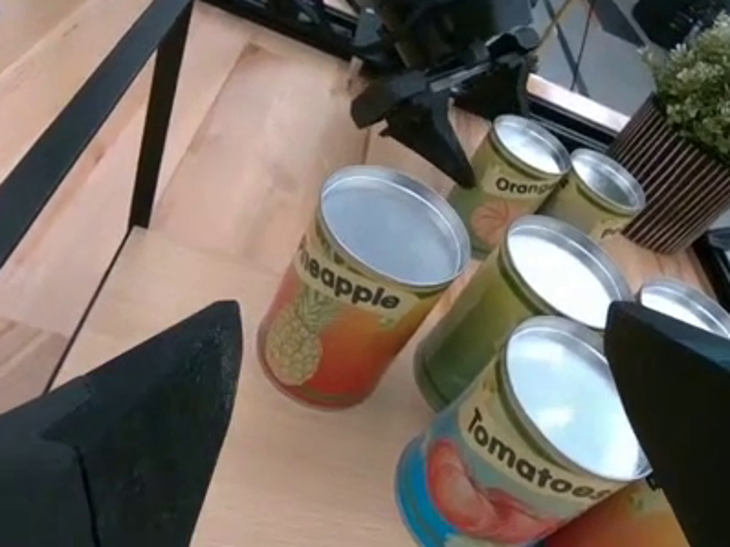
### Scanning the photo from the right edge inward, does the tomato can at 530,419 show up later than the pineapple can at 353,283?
no

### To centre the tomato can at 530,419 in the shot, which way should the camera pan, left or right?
right

